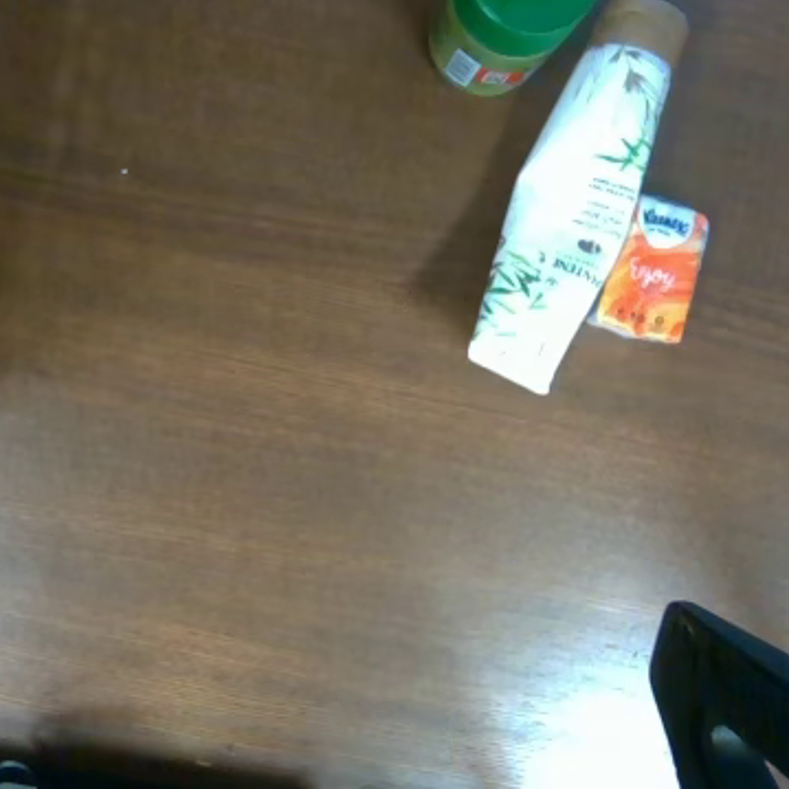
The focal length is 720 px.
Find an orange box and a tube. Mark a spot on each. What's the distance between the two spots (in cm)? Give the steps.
Orange box: pixel (645, 302), depth ≈ 40.0 cm
Tube: pixel (585, 163), depth ≈ 38.5 cm
Offset in the image plane ≈ 8.3 cm
Depth offset = 40.0 - 38.5 = 1.5 cm
Total distance = √(offset in the image plane² + depth offset²) = √(8.3² + 1.5²) = 8.4 cm
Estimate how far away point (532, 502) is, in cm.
42.9
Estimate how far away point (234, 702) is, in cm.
42.8
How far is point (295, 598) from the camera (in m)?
0.426
